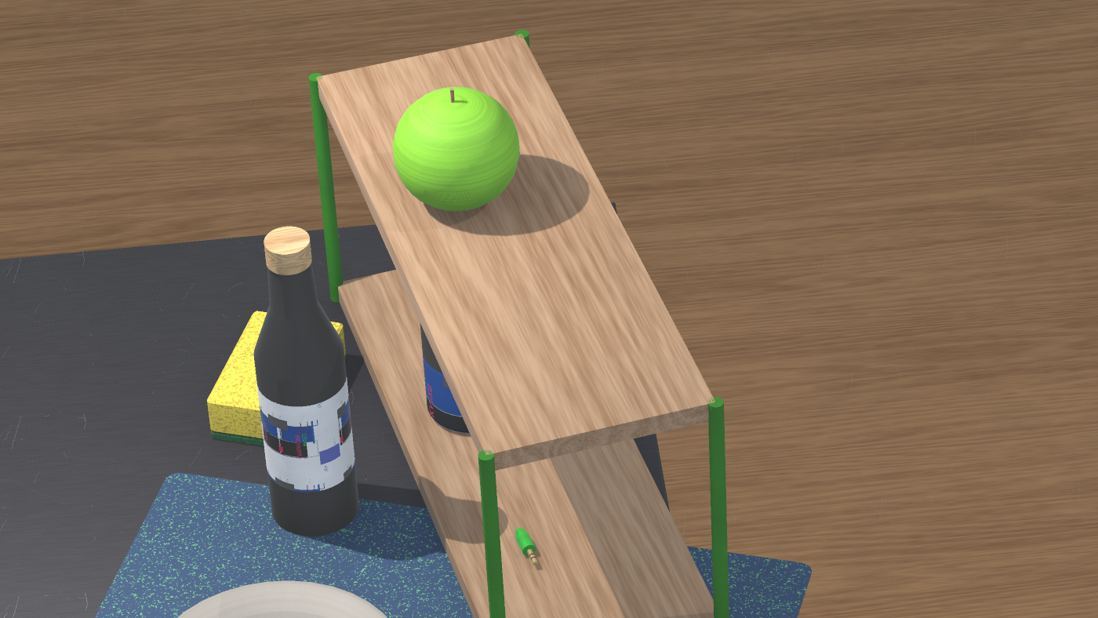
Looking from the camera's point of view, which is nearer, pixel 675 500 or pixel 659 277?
pixel 675 500

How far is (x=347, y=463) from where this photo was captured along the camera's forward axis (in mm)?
2787

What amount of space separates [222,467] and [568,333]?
337 mm

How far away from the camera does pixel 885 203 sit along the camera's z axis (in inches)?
180.26

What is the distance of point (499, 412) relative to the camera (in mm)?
2592

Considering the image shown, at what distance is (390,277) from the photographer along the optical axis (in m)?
3.003

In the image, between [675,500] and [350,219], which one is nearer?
[675,500]

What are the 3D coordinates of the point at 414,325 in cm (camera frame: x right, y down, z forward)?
(-9.6, 1.2, 295.7)

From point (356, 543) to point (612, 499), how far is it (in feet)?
0.576

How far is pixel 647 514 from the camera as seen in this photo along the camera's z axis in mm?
2787

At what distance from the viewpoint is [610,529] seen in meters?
2.777

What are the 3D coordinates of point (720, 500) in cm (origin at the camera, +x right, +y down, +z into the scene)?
(10.9, 12.2, 263.6)

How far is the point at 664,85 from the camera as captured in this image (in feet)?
15.657

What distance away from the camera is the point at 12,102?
4806mm

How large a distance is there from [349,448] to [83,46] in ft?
7.161

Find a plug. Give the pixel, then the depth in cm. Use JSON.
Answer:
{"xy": [525, 544], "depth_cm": 275.5}

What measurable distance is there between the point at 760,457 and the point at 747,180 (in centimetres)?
47.4

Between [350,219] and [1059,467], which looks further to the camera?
[350,219]
